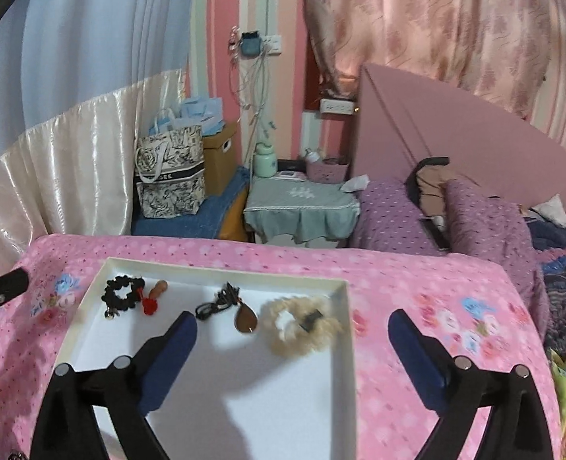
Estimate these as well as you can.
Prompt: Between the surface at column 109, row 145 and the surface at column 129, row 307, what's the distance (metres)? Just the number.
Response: 0.522

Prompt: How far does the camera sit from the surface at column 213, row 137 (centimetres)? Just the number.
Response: 86.6

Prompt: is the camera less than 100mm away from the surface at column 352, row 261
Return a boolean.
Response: False

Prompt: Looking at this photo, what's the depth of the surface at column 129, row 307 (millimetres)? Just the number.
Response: 263

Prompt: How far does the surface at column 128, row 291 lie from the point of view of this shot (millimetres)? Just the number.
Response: 280

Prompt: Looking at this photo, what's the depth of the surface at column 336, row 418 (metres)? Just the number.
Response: 0.177

